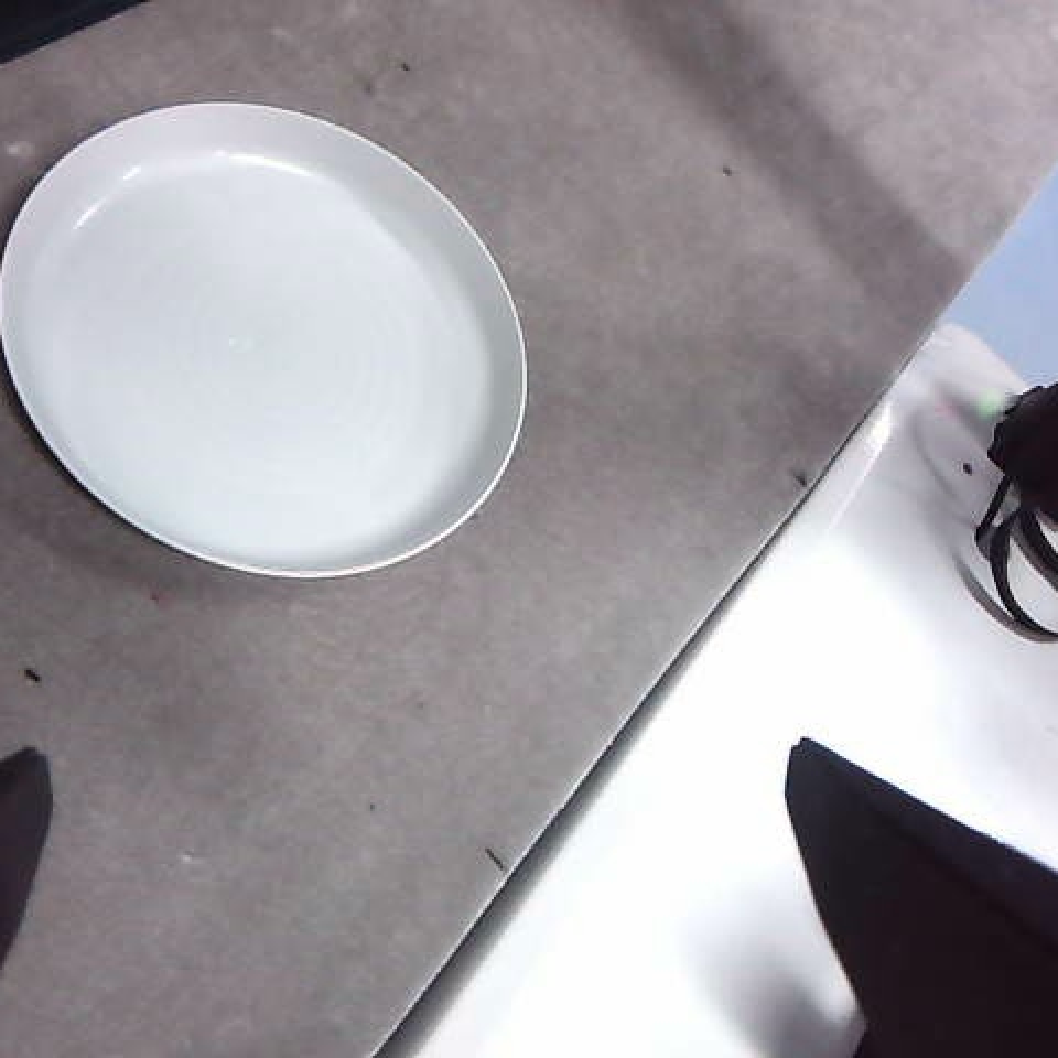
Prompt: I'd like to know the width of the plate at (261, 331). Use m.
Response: 0.186 meters.

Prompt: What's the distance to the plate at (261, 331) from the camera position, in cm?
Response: 36.6 centimeters.

